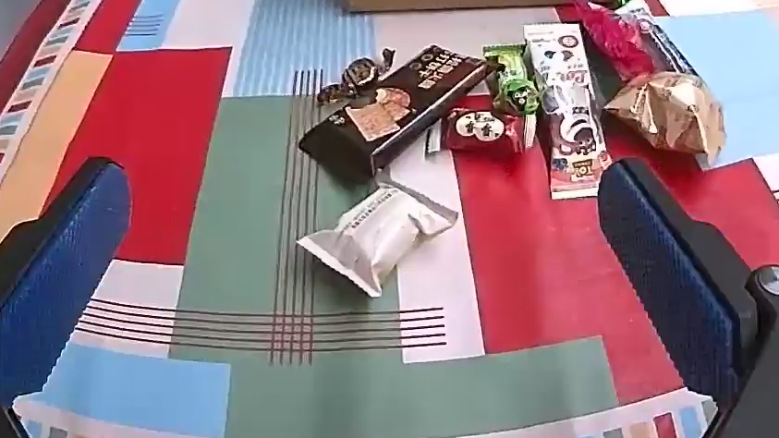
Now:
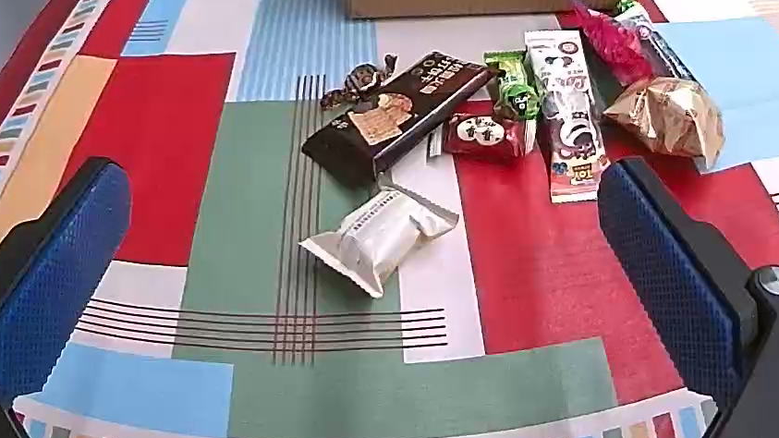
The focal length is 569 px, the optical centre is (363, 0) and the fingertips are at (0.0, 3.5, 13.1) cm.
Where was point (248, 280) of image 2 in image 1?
[245, 278]
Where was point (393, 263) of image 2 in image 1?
[391, 262]
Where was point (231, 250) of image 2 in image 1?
[228, 249]
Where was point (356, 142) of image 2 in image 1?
[353, 138]
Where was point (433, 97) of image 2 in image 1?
[432, 92]
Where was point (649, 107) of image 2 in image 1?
[650, 102]
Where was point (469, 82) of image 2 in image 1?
[468, 77]
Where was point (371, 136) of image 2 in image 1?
[368, 132]
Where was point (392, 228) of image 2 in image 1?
[391, 226]
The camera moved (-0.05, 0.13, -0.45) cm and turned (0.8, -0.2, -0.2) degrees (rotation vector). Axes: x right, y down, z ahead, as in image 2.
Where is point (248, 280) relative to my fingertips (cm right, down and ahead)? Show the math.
In image 1: (245, 278)
Lens distortion: too large to triangulate
Depth ~ 25.9 cm
Right of the camera ~ -5.8 cm
Down from the camera ~ 14.2 cm
From the fingertips = (right, down, depth) - fingertips = (-5.8, 14.2, 25.9) - (0.0, 3.5, 13.1) = (-5.8, 10.7, 12.8) cm
Would closing now pinch that exact spot? no
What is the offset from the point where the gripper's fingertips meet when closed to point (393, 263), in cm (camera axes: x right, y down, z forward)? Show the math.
In image 1: (391, 262)
Lens distortion: too large to triangulate
Depth ~ 24.9 cm
Right of the camera ~ 1.4 cm
Down from the camera ~ 12.5 cm
From the fingertips = (right, down, depth) - fingertips = (1.4, 12.5, 24.9) - (0.0, 3.5, 13.1) = (1.4, 9.0, 11.8) cm
Would closing now pinch that exact spot? no
